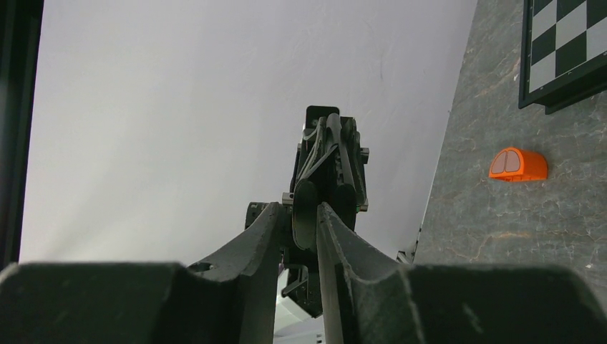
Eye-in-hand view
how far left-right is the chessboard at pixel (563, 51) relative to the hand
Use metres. It comes to 0.29 m to the right.
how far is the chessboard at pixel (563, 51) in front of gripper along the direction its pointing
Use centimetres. 23 cm or so.
